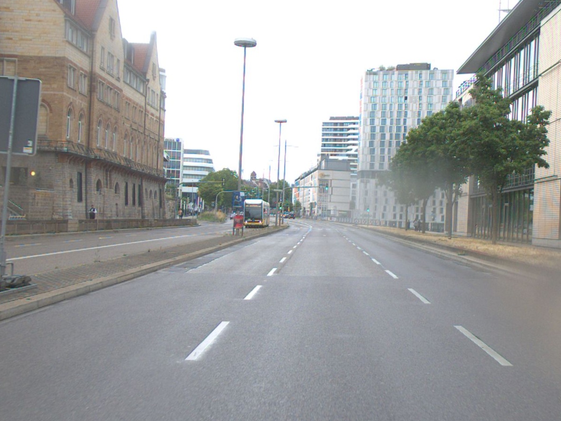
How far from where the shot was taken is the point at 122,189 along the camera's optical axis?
252ft

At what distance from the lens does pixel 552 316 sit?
12093 millimetres

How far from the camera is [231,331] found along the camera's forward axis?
1015 cm

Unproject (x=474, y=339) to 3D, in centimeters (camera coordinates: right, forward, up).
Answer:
(248, 960, -158)

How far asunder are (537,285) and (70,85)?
5234 centimetres

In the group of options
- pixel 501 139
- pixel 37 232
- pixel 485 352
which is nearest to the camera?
pixel 485 352

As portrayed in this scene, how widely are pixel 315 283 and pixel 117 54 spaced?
6101 centimetres

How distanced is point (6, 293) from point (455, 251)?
21791mm

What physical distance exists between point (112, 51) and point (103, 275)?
58338 millimetres

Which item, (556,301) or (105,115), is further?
(105,115)

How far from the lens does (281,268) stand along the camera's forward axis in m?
23.0

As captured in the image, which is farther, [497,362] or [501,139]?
[501,139]

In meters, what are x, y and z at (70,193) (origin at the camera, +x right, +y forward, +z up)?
(-16.67, 61.87, 1.28)

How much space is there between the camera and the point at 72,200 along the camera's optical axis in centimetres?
6348

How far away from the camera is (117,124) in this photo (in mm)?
74990

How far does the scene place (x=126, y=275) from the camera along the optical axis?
708 inches

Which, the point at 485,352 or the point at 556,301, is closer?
the point at 485,352

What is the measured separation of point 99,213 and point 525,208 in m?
36.7

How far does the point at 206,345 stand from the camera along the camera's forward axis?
9046mm

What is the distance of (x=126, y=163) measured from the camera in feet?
267

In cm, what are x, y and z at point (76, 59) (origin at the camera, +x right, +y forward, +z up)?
(-1674, 6392, 1183)

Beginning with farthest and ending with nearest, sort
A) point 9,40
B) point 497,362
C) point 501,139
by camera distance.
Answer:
point 9,40 → point 501,139 → point 497,362

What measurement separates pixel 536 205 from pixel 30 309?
149 feet
